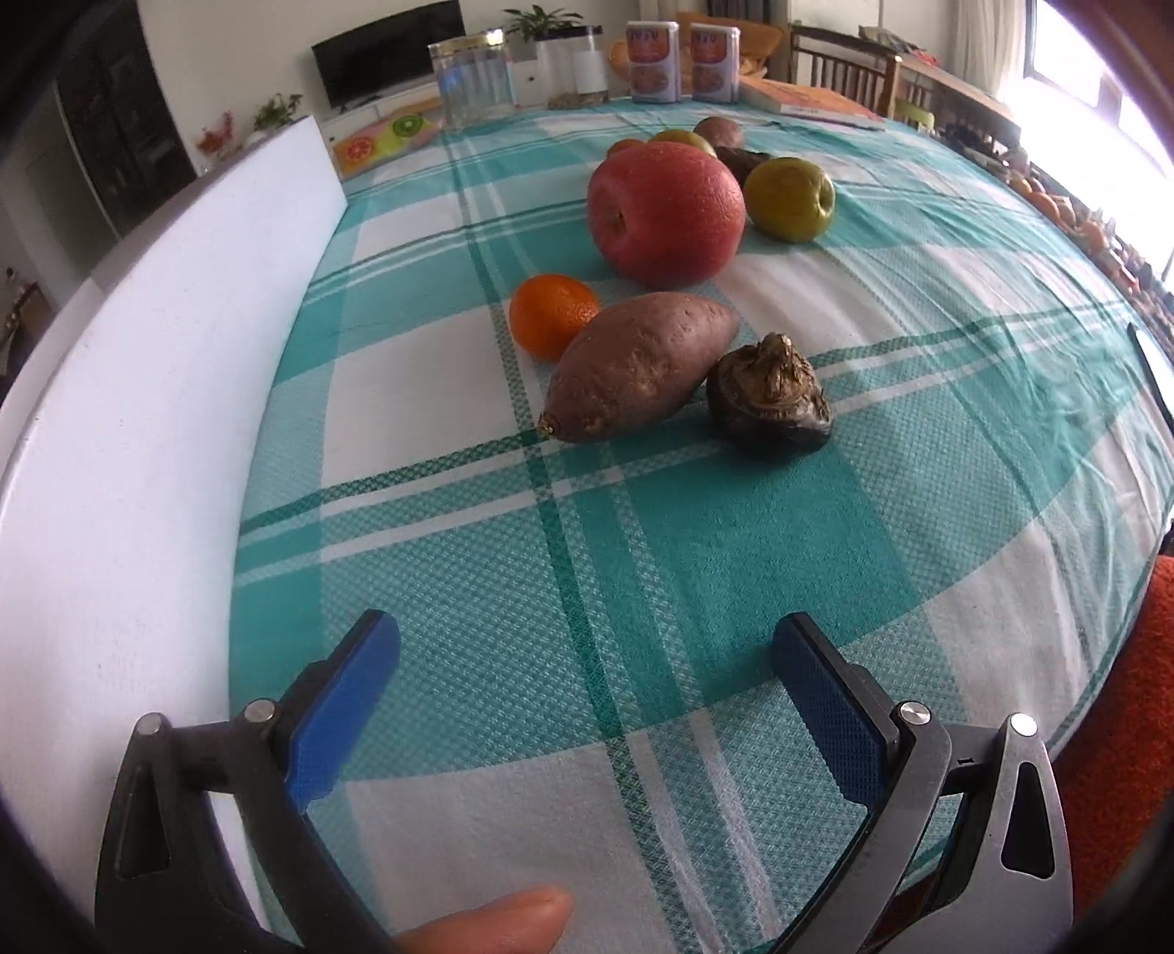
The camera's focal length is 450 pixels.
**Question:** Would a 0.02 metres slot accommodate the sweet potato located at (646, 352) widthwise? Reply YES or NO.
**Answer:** NO

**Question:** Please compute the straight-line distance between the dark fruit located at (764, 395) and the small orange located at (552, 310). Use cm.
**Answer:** Approx. 7.7 centimetres

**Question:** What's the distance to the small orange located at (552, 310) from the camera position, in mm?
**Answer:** Approx. 149 millimetres

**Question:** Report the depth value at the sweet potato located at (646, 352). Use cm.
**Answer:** Approx. 12.1 centimetres

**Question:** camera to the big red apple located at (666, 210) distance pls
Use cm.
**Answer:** Approx. 14.2 centimetres

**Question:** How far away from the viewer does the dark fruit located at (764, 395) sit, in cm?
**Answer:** Approx. 12.3 centimetres

